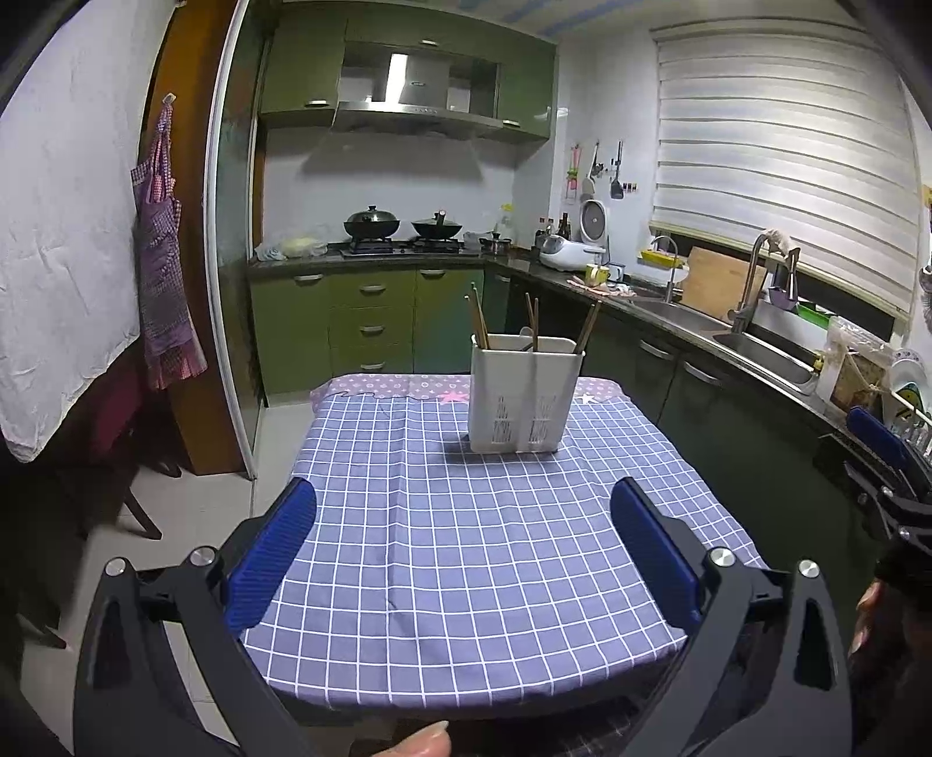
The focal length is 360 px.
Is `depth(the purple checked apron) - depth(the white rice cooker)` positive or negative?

Negative

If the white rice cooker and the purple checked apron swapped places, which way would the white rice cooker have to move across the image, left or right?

Left

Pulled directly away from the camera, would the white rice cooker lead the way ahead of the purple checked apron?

Yes

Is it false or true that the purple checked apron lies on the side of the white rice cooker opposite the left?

False

